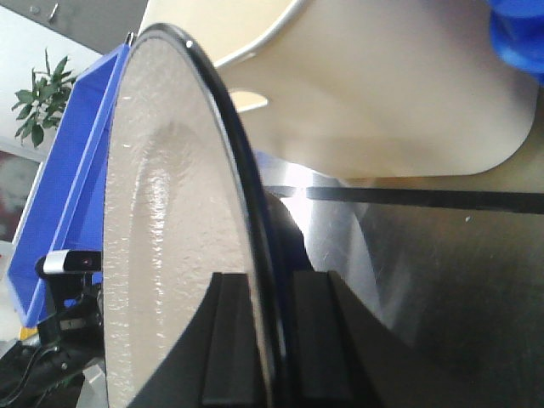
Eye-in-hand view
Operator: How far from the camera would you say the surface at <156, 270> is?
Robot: 235 mm
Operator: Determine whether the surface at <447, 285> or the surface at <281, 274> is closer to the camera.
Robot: the surface at <281, 274>
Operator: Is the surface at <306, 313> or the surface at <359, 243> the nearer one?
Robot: the surface at <306, 313>
